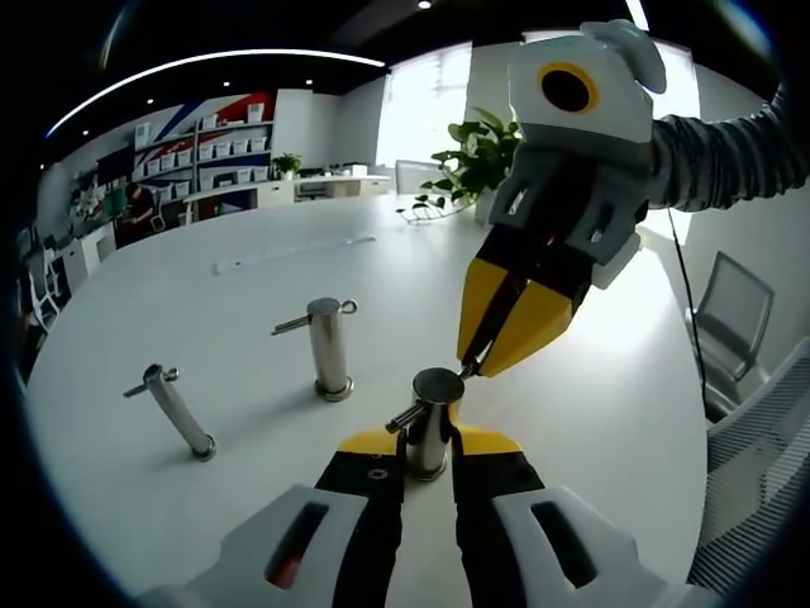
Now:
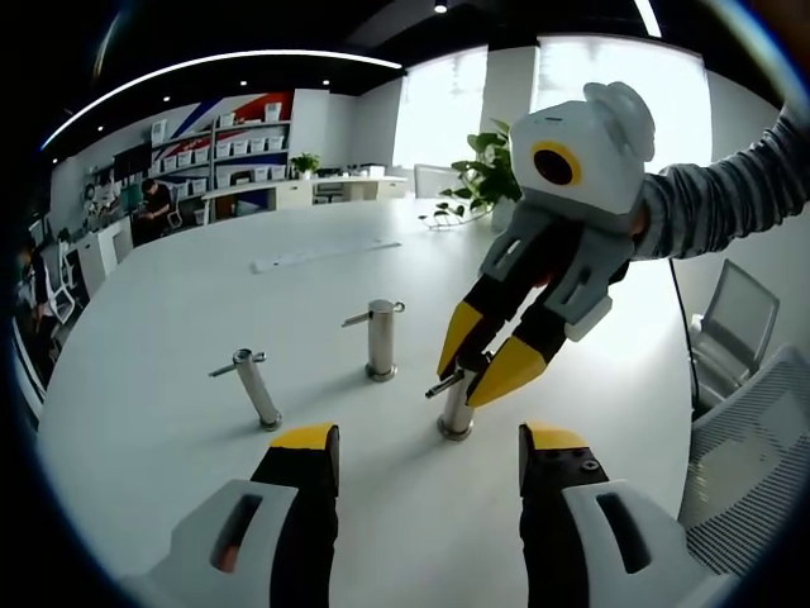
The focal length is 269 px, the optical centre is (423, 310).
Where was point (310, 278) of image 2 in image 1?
[271, 277]
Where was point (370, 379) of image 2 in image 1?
[320, 398]
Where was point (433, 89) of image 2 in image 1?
[417, 86]
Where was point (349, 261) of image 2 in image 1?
[317, 258]
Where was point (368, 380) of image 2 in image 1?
[319, 400]
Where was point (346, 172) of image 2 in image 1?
[328, 172]
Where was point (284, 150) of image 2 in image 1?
[266, 150]
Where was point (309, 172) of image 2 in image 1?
[291, 173]
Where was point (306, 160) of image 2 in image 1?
[288, 160]
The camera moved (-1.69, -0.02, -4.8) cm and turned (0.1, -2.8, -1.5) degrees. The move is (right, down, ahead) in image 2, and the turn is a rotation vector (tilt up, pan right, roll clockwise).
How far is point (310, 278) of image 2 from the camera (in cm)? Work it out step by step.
Match in image 1: (271, 277)
Lens distortion: too large to triangulate
Depth ≈ 36.6 cm
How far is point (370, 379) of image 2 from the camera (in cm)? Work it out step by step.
Match in image 1: (320, 398)
Lens distortion: too large to triangulate
Depth ≈ 21.3 cm
